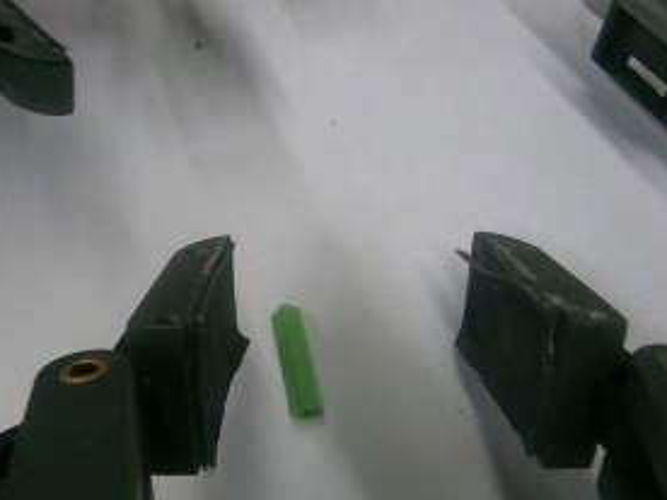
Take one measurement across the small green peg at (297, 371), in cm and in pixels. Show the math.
Physical span: about 2.5 cm
Opposite edges: (284, 304), (307, 416)
Apparent span = sqrt((307 - 284)^2 + (416 - 304)^2) = 114 px
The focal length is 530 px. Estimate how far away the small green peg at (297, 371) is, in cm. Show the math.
Depth = focal length * physical span / apparent span = 530 * 2.5 / 114 = 11.6 cm
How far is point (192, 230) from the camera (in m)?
0.140
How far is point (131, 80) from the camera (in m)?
0.178
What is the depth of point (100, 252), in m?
0.146
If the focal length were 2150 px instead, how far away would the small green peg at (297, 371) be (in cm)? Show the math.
Depth = focal length * physical span / apparent span = 2150 * 2.5 / 114 = 47.1 cm
